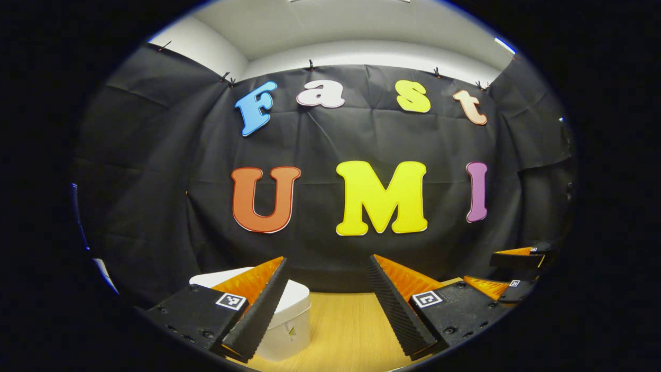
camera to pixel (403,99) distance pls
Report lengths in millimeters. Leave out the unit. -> 621
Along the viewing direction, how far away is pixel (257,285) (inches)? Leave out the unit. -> 4
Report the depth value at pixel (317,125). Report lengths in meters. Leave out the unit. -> 0.65
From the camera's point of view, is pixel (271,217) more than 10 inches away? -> yes
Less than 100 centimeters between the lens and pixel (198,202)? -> yes
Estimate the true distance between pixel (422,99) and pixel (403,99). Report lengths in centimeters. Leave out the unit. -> 10
